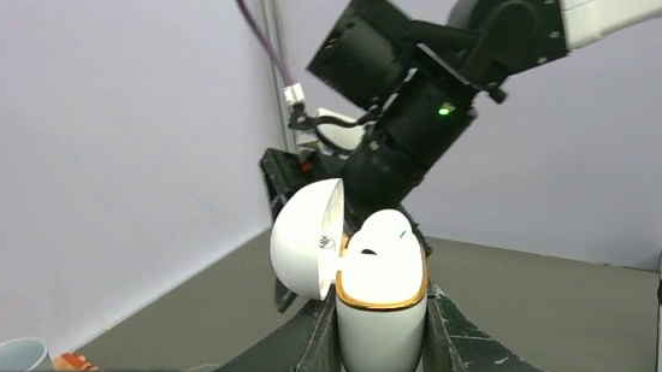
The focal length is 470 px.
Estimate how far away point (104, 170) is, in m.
0.688
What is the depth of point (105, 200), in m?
0.695
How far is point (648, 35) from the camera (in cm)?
65.0
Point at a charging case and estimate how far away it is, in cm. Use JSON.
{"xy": [377, 266], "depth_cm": 11.5}
